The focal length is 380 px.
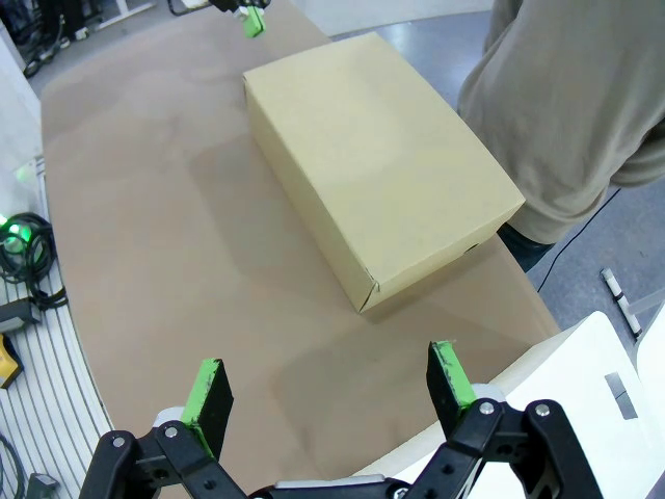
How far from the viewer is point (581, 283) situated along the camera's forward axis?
1.121 metres

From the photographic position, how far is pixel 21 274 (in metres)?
0.716

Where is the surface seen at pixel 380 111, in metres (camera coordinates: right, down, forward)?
(0.067, -0.185, 0.442)

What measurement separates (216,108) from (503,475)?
712mm

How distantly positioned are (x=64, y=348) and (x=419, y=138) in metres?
0.732

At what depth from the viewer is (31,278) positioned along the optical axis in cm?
70.5

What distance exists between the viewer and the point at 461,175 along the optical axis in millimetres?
409

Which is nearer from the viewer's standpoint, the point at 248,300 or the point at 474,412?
the point at 474,412

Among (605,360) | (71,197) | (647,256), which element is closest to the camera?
(605,360)

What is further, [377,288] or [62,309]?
[62,309]

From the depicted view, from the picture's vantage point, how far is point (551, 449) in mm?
73

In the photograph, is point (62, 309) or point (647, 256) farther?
point (647, 256)

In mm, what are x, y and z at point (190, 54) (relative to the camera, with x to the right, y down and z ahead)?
(-303, -460, 722)

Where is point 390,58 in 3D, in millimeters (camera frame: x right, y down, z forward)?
(90, -287, 481)

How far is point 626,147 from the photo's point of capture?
345 mm

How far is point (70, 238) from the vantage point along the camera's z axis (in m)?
0.565

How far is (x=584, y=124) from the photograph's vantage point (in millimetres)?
372

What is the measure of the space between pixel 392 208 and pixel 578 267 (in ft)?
3.669

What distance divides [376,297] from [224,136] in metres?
0.378

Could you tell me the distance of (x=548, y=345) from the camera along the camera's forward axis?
352mm

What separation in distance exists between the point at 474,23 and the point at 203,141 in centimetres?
180.5

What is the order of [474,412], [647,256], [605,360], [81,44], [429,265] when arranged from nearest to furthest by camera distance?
[474,412], [605,360], [429,265], [647,256], [81,44]

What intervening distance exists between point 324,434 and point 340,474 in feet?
0.175
